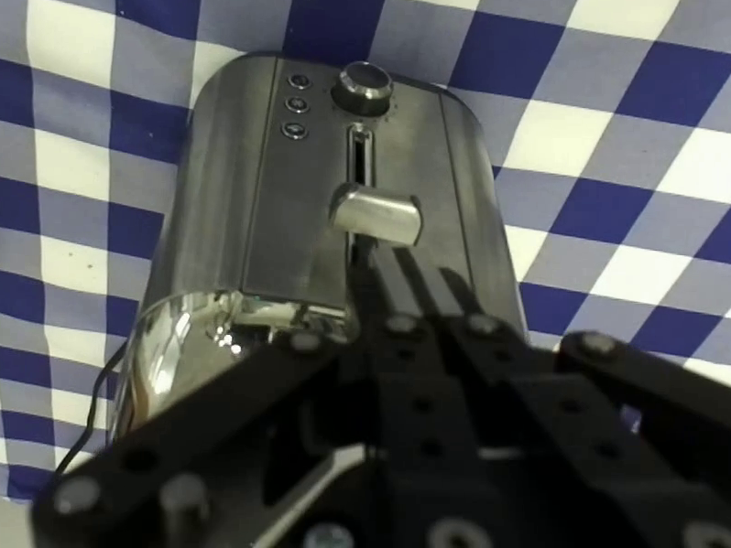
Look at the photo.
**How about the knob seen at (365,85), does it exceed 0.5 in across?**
Yep

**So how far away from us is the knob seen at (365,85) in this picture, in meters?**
0.291 m

